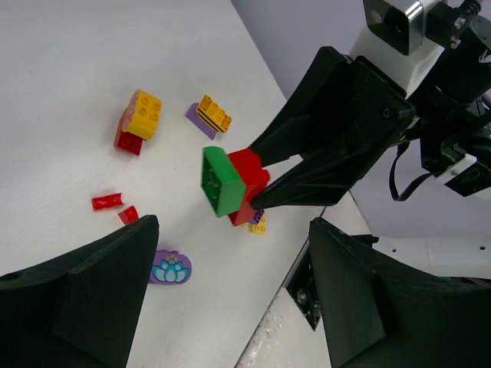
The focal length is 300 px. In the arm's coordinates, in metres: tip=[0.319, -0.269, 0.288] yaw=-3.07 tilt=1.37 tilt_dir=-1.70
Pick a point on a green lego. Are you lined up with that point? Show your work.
Green lego: pixel (222, 184)
Where the gripper would land, going straight down: (69, 271)
Gap right in the picture ≈ 0.014 m
Gap up in the picture ≈ 0.033 m
Picture right, in the arm's axes = (cos(yaw), sin(yaw)) = (cos(-3.07), sin(-3.07)) = (-0.997, -0.072)
Picture up, in the arm's axes = (-sin(yaw), cos(yaw)) = (0.072, -0.997)
Move = gap right * picture right + gap up * picture up = 0.014 * (-0.997, -0.072) + 0.033 * (0.072, -0.997) = (-0.012, -0.034) m
New position = tip + move = (0.319, -0.269) + (-0.012, -0.034) = (0.307, -0.303) m
Distance to move = sqrt((-0.012)^2 + (-0.034)^2) = 0.036 m
Lined up (within 0.02 m)? 0.036 >= 0.02, so no
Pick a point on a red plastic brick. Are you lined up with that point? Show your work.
Red plastic brick: pixel (246, 161)
Where the gripper would land, going straight down: (69, 271)
Gap right in the picture ≈ 0.039 m
Gap up in the picture ≈ 0.060 m
Picture right, in the arm's axes = (cos(yaw), sin(yaw)) = (cos(-3.07), sin(-3.07)) = (-0.997, -0.072)
Picture up, in the arm's axes = (-sin(yaw), cos(yaw)) = (0.072, -0.997)
Move = gap right * picture right + gap up * picture up = 0.039 * (-0.997, -0.072) + 0.060 * (0.072, -0.997) = (-0.035, -0.063) m
New position = tip + move = (0.319, -0.269) + (-0.035, -0.063) = (0.284, -0.332) m
Distance to move = sqrt((-0.035)^2 + (-0.063)^2) = 0.072 m
Lined up (within 0.02 m)? 0.072 >= 0.02, so no
